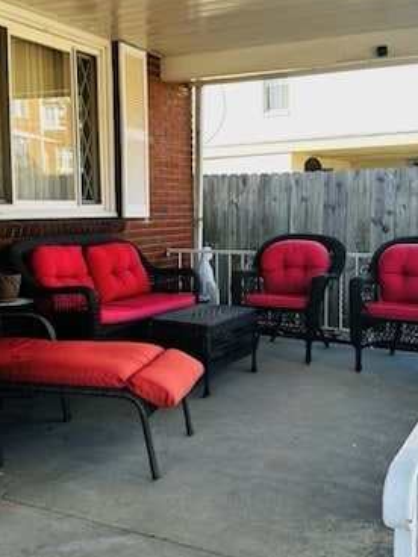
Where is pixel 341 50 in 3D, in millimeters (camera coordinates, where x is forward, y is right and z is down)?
(5802, 1127, -1939)

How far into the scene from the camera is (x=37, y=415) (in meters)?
4.10

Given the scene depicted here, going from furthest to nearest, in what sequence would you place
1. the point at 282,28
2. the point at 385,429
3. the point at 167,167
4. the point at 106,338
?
the point at 167,167
the point at 282,28
the point at 106,338
the point at 385,429

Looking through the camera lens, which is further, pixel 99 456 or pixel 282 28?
pixel 282 28

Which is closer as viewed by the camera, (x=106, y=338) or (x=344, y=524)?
(x=344, y=524)

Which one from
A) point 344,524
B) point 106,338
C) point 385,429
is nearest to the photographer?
point 344,524

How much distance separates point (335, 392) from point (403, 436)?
885 mm

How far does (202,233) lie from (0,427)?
4.01 meters

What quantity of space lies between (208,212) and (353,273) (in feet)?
6.01

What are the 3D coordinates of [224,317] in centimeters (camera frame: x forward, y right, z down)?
(453, 11, 26)

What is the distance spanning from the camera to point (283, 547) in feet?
8.02

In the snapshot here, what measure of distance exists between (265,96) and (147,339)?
9.55 meters

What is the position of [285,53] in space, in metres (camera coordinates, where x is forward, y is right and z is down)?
(6.07, 0.68, -2.00)

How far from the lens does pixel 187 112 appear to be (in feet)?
23.2

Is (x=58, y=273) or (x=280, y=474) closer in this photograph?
(x=280, y=474)

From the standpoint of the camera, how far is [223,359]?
4489 millimetres

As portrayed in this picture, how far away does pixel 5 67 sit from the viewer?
4.92 meters

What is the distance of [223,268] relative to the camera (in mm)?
7573

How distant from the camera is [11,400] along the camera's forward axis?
446 cm

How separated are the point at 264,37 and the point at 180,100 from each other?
140 centimetres

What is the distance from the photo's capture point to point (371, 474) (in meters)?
3.13

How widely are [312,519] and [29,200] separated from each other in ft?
11.3

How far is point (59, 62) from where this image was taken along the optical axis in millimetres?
5542
